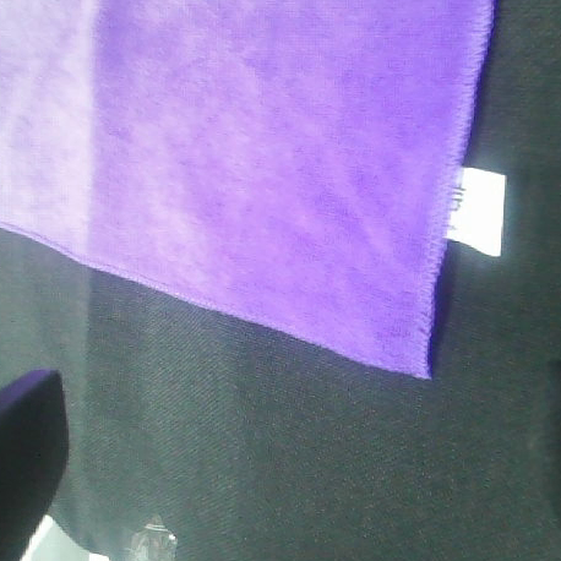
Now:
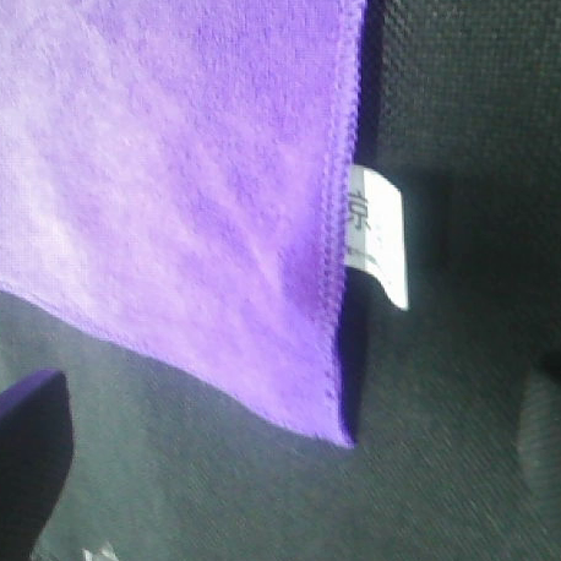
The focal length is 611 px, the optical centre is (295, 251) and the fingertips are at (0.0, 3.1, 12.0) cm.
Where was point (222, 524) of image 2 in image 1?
[296, 466]
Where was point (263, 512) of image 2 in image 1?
[338, 449]
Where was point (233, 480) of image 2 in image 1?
[312, 424]
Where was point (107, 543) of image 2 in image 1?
[155, 515]
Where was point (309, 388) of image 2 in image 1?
[404, 328]
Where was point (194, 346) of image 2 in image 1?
[296, 308]
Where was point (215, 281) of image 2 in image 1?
[325, 255]
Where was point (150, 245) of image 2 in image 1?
[267, 230]
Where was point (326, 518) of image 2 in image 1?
[395, 446]
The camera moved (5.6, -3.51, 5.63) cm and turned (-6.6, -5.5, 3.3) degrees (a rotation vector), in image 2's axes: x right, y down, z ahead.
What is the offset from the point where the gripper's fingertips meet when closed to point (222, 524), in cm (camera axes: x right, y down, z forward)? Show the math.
In image 1: (296, 466)
Lens distortion: small
Corrected for the turn = (296, 466) rotated by (6.6, 5.5, -3.3) degrees = (364, 389)
Parallax in x = 364 - 222 = 142 px
Pixels from centre = 364 - 295 = 69 px
Depth = (focal length * move right - pixels from centre * move ahead) / parallax = (611 * 5.6 - 69 * 5.63) / 142 = (3421.6 - 388.47) / 142 = 3033.13 / 142 = 21.4 cm
Right of the camera = (x - centre x) * depth / focal length = (222 - 295) * 21.4 / 611 = -2.6 cm
Down from the camera = (y - centre y) * depth / focal length = (524 - 251) * 21.4 / 611 = 9.6 cm
From the fingertips = (right, down, depth) - fingertips = (-2.6, 9.6, 21.4) - (0.0, 3.1, 12.0) = (-2.6, 6.5, 9.4) cm
If I closed now, would that point be between the fingertips? no
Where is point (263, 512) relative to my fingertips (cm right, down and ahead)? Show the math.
In image 1: (338, 449)
Lens distortion: small
Corrected for the turn = (338, 449) rotated by (6.6, 5.5, -3.3) degrees = (405, 371)
Parallax in x = 405 - 263 = 142 px
Pixels from centre = 405 - 295 = 110 px
Depth = (focal length * move right - pixels from centre * move ahead) / parallax = (611 * 5.6 - 110 * 5.63) / 142 = (3421.6 - 619.3) / 142 = 2802.3 / 142 = 19.7 cm
Right of the camera = (x - centre x) * depth / focal length = (263 - 295) * 19.7 / 611 = -1.0 cm
Down from the camera = (y - centre y) * depth / focal length = (512 - 251) * 19.7 / 611 = 8.4 cm
From the fingertips = (right, down, depth) - fingertips = (-1.0, 8.4, 19.7) - (0.0, 3.1, 12.0) = (-1.0, 5.3, 7.7) cm
If I closed now, would that point be between the fingertips? no
